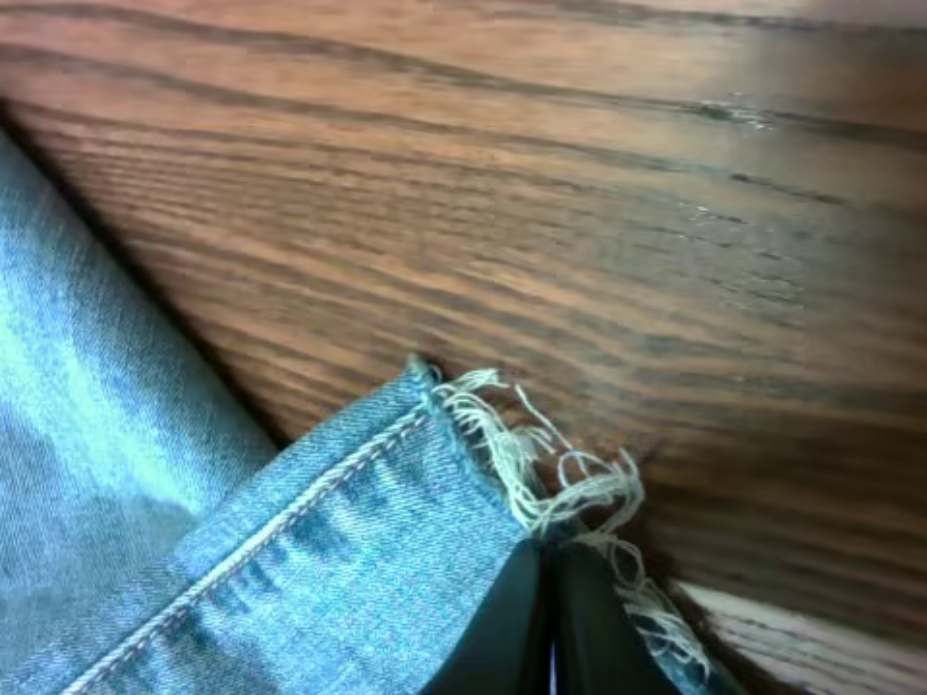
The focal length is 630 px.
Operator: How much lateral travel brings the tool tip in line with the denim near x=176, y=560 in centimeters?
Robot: left 7.1
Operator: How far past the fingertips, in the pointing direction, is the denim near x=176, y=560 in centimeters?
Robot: 1.9
